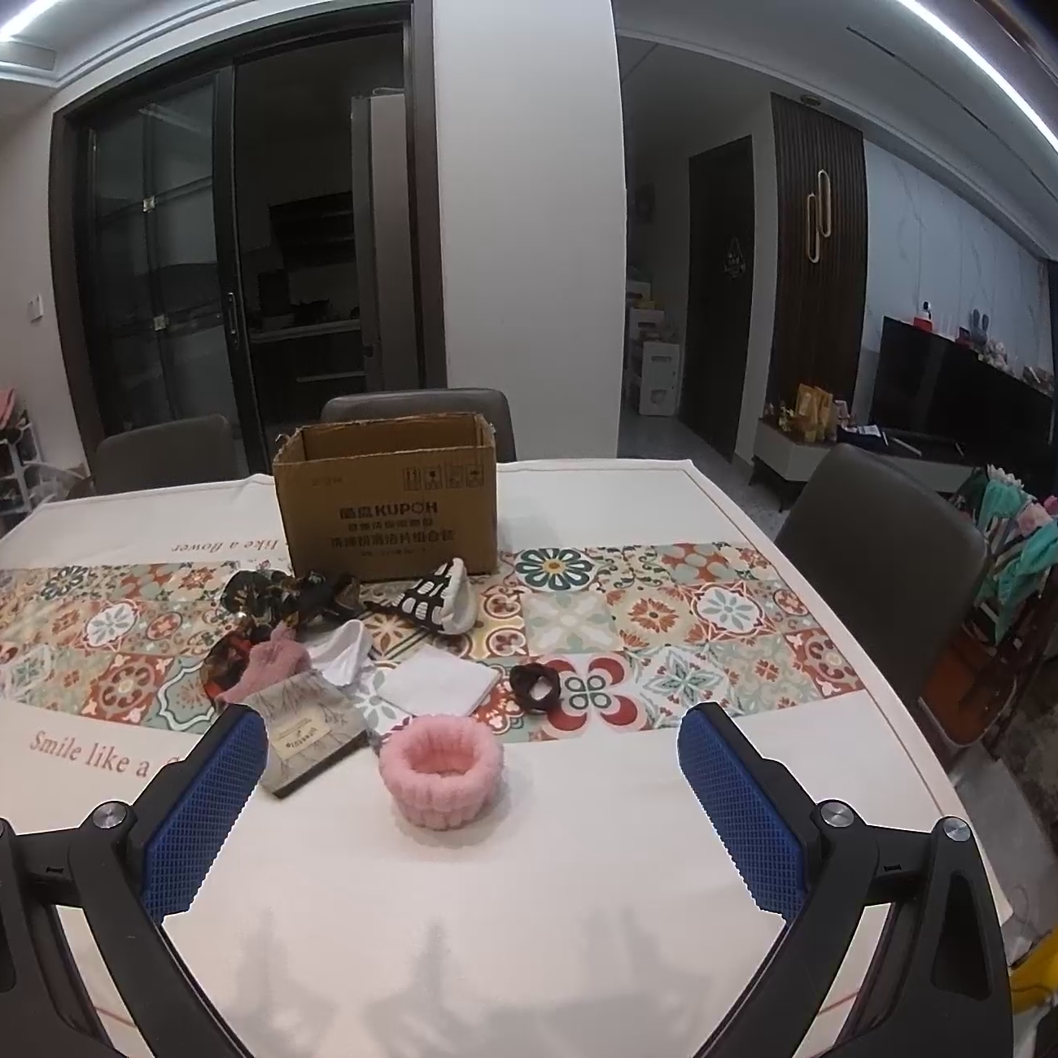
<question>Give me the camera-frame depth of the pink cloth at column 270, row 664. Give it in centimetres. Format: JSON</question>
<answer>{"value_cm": 40.2}</answer>
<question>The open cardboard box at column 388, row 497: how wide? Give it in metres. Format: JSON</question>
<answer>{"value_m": 0.229}</answer>
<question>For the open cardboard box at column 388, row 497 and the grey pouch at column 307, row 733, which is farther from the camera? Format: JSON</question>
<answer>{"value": "open cardboard box"}</answer>
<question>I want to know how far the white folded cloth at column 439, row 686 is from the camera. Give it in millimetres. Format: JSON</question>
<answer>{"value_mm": 416}</answer>
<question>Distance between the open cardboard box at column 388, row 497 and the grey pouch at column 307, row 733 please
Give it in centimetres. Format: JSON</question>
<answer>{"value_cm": 25.0}</answer>
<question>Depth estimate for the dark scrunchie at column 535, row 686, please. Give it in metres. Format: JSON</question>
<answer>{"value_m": 0.421}</answer>
